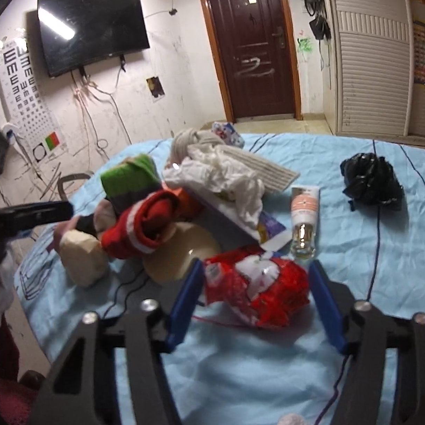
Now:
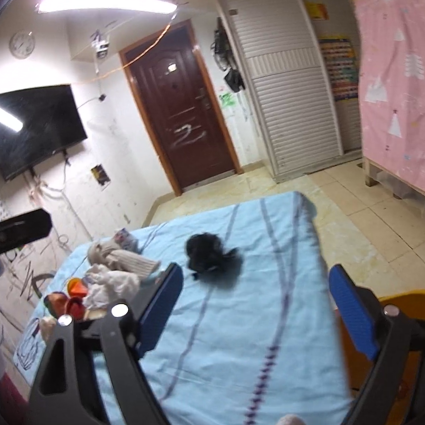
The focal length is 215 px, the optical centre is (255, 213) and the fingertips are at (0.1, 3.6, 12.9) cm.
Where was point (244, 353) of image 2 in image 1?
out of view
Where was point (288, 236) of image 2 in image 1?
out of view
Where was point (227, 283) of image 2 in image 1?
[397, 224]
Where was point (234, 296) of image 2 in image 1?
[409, 242]
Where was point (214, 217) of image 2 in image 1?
[350, 144]
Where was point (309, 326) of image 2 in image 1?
out of view
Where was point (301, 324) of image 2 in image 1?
out of view
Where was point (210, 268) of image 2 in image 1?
[387, 199]
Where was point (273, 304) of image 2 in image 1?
out of view
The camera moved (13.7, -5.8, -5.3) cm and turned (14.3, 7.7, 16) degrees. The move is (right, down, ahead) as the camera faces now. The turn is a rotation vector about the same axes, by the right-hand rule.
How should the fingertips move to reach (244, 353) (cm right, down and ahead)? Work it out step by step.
Match in image 1: out of view, so can't triangulate
Estimated depth ≈ 14.9 cm
Right of the camera ≈ -0.9 cm
Down from the camera ≈ 11.6 cm
From the fingertips = (right, down, depth) − fingertips = (-0.9, 11.6, 14.9) − (0.1, 3.6, 12.9) = (-1.0, 8.0, 2.0) cm
Would the fingertips close on that exact spot? no
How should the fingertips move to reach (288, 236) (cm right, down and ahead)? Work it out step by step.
Match in image 1: out of view, so can't triangulate
Estimated depth ≈ 25.6 cm
Right of the camera = (x − centre x) × depth ÷ focal length = (288 − 255) × 25.6 ÷ 215 = 3.9 cm
Down from the camera = (y − centre y) × depth ÷ focal length = (236 − 213) × 25.6 ÷ 215 = 2.7 cm
From the fingertips = (right, down, depth) − fingertips = (3.9, 2.7, 25.6) − (0.1, 3.6, 12.9) = (3.8, -0.9, 12.7) cm
Would the fingertips close on that exact spot? no
